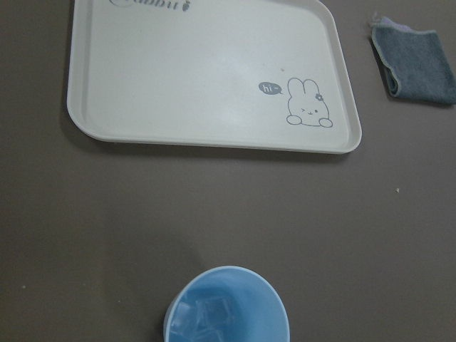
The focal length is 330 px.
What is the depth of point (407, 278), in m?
0.363
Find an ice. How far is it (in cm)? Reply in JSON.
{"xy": [210, 315], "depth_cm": 28.4}
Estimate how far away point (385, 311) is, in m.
0.342
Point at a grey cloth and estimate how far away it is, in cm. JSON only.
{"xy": [420, 64], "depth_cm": 47.9}
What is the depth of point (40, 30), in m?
0.334
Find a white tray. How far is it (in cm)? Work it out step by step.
Location: (207, 71)
Endpoints: (68, 76), (348, 76)
Apparent span = 348 − 68 = 280 px
Actual span ≈ 33.3 cm
Depth = focal length × actual span ÷ apparent span = 330 × 33.3 ÷ 280 = 39.2 cm
